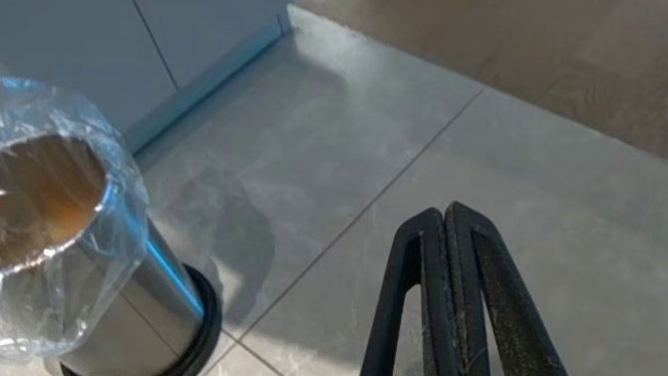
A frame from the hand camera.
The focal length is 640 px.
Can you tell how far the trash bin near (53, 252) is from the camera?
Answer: 629 millimeters
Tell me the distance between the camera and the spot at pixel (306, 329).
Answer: 849 millimeters
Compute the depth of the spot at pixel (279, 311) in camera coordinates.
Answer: 875 millimeters
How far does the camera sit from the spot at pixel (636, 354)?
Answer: 732 millimeters
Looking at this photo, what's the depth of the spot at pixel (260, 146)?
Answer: 1086 millimeters
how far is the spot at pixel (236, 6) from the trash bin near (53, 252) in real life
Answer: 578 millimeters
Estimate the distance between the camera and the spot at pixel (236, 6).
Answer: 1075 millimeters
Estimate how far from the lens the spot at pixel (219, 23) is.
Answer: 1068 millimeters
